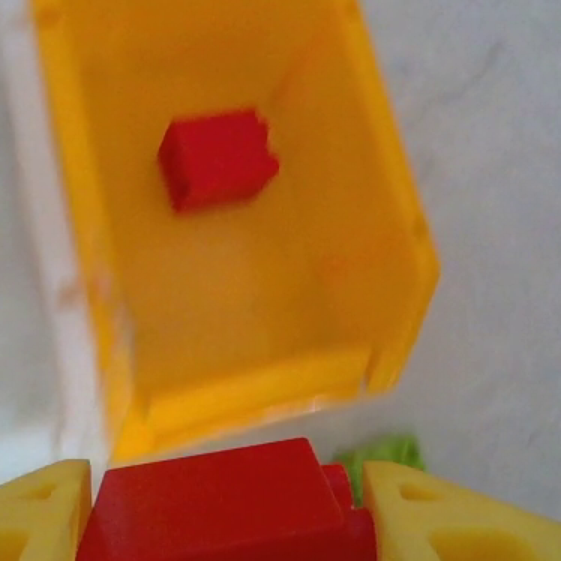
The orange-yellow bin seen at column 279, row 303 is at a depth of 26.8 cm.
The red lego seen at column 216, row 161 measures 4.6 cm across.
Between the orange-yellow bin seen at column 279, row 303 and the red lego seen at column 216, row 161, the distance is 7.1 cm.
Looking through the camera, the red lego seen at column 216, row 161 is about 23.9 cm away.
